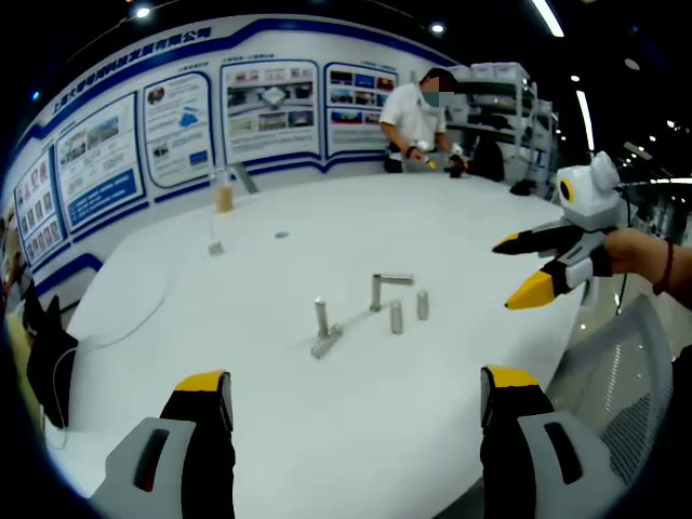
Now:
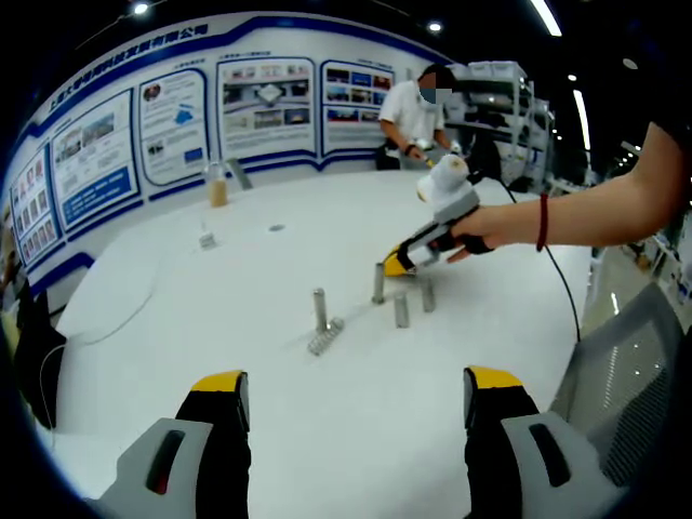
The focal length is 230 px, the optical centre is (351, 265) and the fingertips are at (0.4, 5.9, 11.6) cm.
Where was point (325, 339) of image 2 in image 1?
[326, 344]
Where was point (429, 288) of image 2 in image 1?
[424, 297]
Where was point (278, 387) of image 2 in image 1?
[282, 387]
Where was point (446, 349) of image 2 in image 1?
[439, 354]
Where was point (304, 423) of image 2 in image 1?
[305, 419]
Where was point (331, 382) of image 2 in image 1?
[331, 383]
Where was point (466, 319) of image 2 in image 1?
[458, 325]
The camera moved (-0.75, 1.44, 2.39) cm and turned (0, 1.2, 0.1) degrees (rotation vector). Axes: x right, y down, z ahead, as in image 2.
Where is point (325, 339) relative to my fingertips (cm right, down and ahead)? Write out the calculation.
Same point in image 1: (326, 344)
Lens distortion: small
Without the rotation = (326, 344) rotated by (0, -1.2, -0.1) degrees = (321, 344)
Parallax in y = 344 - 339 = 5 px, too small to triangulate
Estimated depth ≈ 24.7 cm
Right of the camera ≈ -3.0 cm
Down from the camera ≈ 8.4 cm
From the fingertips = (right, down, depth) - fingertips = (-3.0, 8.4, 24.7) - (0.4, 5.9, 11.6) = (-3.4, 2.5, 13.1) cm
Between the fingers? no
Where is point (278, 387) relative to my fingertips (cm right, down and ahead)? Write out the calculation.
Same point in image 1: (282, 387)
Lens distortion: too large to triangulate
Estimated depth ≈ 19.4 cm
Right of the camera ≈ -7.2 cm
Down from the camera ≈ 12.0 cm
From the fingertips = (right, down, depth) - fingertips = (-7.2, 12.0, 19.4) - (0.4, 5.9, 11.6) = (-7.6, 6.1, 7.8) cm
Between the fingers? no
